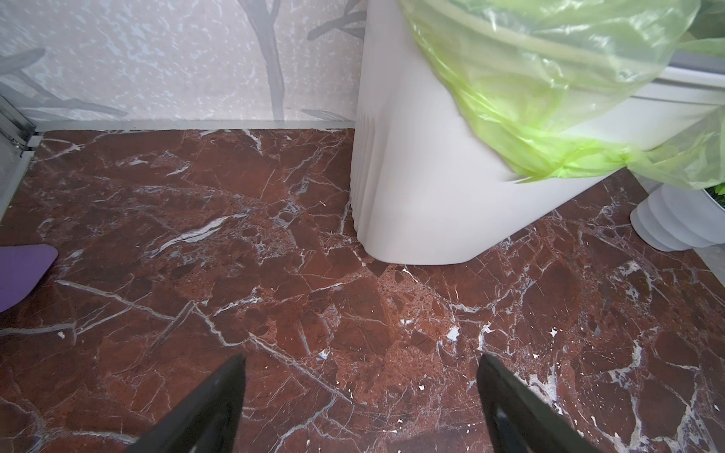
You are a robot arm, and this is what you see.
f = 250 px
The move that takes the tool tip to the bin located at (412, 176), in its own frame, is 4.2 cm to the right, 3.2 cm up and 12.8 cm forward.
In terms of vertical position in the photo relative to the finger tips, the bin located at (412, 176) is further up.
